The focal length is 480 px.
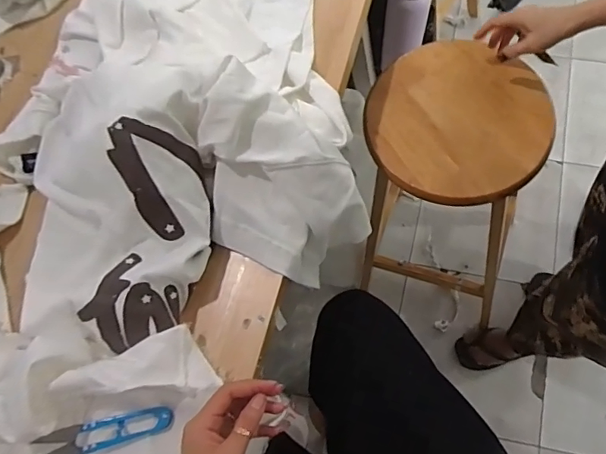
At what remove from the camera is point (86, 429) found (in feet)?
1.700

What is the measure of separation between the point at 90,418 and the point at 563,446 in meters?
1.057

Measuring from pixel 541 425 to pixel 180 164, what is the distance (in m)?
1.063

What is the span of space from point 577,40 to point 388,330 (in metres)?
1.318

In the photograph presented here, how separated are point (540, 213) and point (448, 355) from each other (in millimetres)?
478

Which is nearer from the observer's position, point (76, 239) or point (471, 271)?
point (76, 239)

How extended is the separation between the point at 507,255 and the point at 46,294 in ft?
3.737

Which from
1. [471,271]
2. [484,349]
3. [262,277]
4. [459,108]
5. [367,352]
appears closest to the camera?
[262,277]

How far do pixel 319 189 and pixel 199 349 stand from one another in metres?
0.216

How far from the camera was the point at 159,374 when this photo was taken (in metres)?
0.510

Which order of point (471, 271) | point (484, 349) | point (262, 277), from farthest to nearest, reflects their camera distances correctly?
point (471, 271), point (484, 349), point (262, 277)

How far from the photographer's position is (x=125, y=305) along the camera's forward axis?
526 millimetres

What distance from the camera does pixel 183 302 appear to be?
55.8cm

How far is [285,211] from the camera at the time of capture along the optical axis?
570 mm

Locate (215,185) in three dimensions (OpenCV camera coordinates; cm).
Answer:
(-9.3, -4.8, 57.0)

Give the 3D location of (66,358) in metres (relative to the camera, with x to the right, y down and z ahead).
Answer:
(-0.218, 0.126, 0.512)

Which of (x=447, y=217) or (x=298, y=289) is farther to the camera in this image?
(x=447, y=217)

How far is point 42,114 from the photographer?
648 mm

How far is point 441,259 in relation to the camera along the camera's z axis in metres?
1.310

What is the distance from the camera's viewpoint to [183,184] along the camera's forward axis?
1.808 ft

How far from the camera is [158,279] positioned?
53.3 cm

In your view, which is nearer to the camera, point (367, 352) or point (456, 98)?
point (367, 352)

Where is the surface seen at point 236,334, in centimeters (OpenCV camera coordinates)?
(-6.7, 11.7, 54.7)
